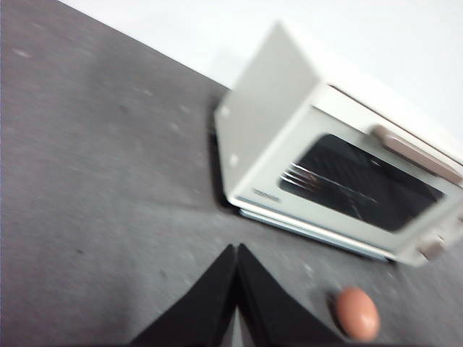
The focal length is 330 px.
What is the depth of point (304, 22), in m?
0.681
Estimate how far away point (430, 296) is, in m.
0.553
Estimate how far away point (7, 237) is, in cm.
24.9
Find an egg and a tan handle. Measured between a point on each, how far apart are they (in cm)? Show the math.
Egg: at (357, 314), depth ≈ 36.5 cm
Tan handle: at (393, 142), depth ≈ 32.1 cm
Difference in the image plane ≈ 18.7 cm
Depth difference = 36.5 - 32.1 = 4.4 cm
Distance = sqrt(difference in the image plane^2 + depth difference^2) = sqrt(18.7^2 + 4.4^2) = 19.2 cm
